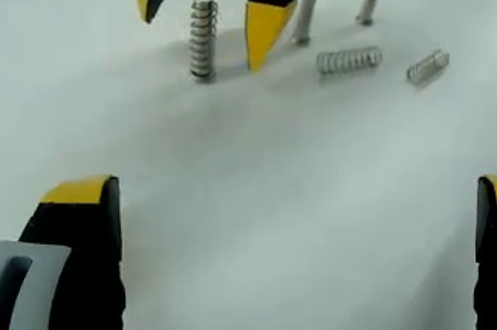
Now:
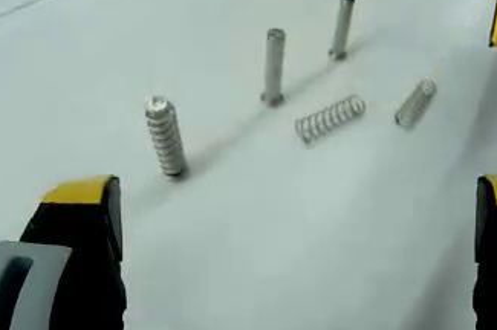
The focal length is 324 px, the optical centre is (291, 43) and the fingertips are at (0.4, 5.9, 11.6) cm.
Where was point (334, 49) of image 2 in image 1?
[361, 15]
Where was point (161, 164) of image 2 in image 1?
[192, 62]
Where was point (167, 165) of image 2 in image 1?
[197, 63]
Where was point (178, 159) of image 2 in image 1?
[209, 61]
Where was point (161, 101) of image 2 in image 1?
out of view
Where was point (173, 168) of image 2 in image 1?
[202, 68]
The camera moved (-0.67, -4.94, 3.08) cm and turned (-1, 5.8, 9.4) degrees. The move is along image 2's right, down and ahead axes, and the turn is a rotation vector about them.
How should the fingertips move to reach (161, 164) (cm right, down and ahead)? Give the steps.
Same point in image 1: (192, 62)
Lens distortion: too large to triangulate
Estimated depth ≈ 16.7 cm
Right of the camera ≈ -7.5 cm
Down from the camera ≈ 7.0 cm
From the fingertips = (right, down, depth) - fingertips = (-7.5, 7.0, 16.7) - (0.4, 5.9, 11.6) = (-7.9, 1.1, 5.1) cm
If I closed now, would that point be between the fingertips? no
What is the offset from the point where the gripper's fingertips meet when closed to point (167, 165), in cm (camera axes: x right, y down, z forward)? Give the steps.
Same point in image 1: (197, 63)
Lens distortion: too large to triangulate
Estimated depth ≈ 16.6 cm
Right of the camera ≈ -7.1 cm
Down from the camera ≈ 7.0 cm
From the fingertips = (right, down, depth) - fingertips = (-7.1, 7.0, 16.6) - (0.4, 5.9, 11.6) = (-7.5, 1.1, 5.0) cm
If I closed now, would that point be between the fingertips? no
